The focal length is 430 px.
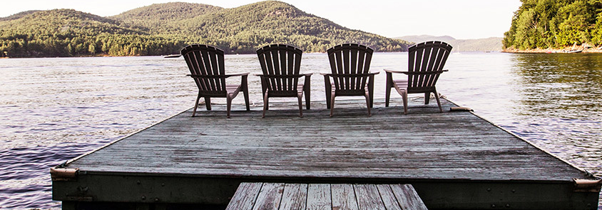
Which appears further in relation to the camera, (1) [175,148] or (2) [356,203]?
(1) [175,148]

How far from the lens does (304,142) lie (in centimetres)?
418

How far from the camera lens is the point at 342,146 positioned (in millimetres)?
4049

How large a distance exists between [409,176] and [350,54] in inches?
121

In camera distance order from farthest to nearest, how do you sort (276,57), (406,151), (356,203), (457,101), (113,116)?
(457,101), (113,116), (276,57), (406,151), (356,203)

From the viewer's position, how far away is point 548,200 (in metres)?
2.98

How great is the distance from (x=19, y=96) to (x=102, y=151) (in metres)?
13.8

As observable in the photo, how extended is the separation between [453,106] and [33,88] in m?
17.8

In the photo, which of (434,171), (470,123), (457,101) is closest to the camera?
(434,171)

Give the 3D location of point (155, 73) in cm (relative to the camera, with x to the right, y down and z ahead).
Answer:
(-967, -209, 2906)

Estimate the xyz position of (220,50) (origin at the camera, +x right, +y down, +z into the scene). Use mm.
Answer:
(-1093, -750, 5909)

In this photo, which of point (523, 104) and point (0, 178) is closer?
point (0, 178)

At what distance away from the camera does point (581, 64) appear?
1171 inches

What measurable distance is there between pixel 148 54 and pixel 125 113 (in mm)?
73443

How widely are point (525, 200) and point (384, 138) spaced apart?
1590mm

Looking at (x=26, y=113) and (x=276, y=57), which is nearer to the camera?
(x=276, y=57)

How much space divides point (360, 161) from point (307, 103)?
285 cm

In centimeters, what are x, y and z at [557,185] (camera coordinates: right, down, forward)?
(178, 56, 293)

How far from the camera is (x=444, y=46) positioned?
585cm

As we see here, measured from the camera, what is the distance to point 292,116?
570 centimetres

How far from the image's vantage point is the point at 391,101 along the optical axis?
7.07m

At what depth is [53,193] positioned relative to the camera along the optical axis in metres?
3.37

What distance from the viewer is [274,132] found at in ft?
15.4
